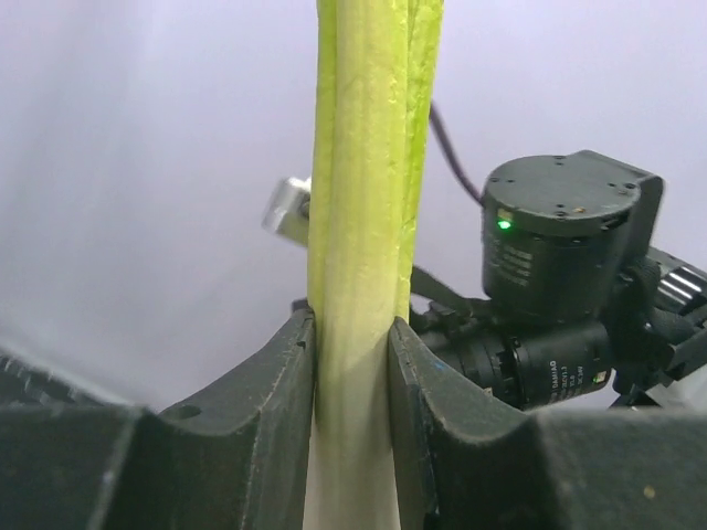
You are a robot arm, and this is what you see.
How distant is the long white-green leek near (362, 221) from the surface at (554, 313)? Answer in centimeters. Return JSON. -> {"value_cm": 11.0}
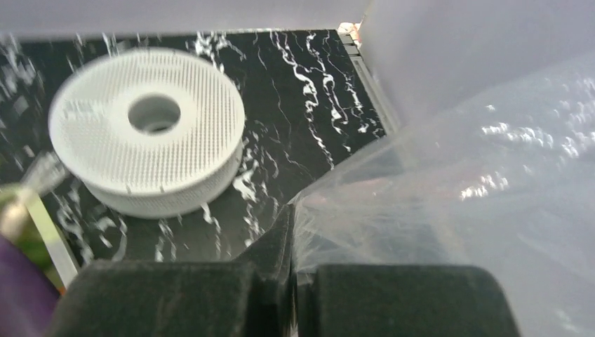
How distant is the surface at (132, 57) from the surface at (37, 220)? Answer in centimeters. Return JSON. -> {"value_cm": 21.6}
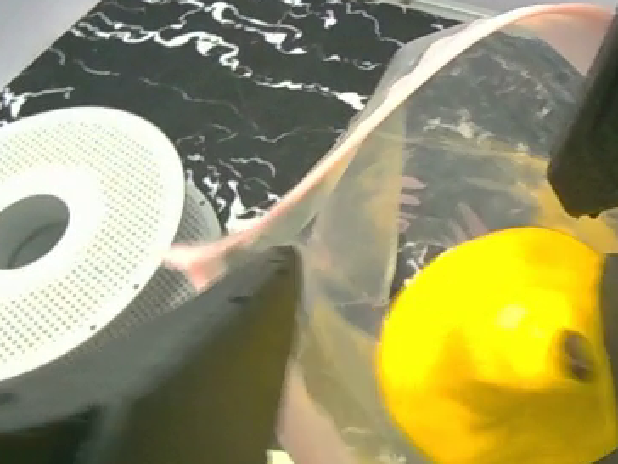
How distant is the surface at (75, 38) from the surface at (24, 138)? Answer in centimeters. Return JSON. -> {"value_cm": 20.4}
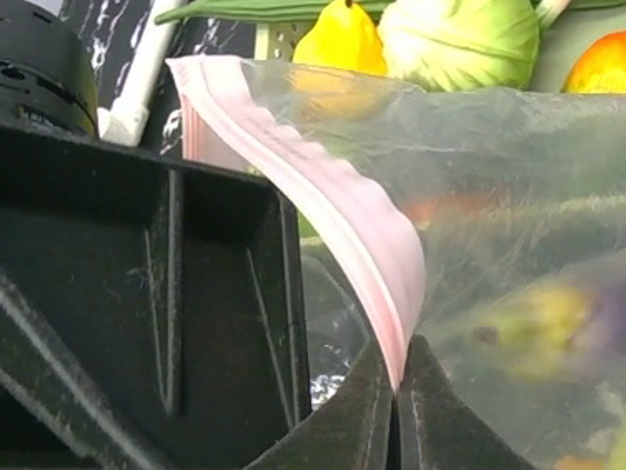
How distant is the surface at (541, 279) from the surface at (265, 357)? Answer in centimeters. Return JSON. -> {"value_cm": 10.3}
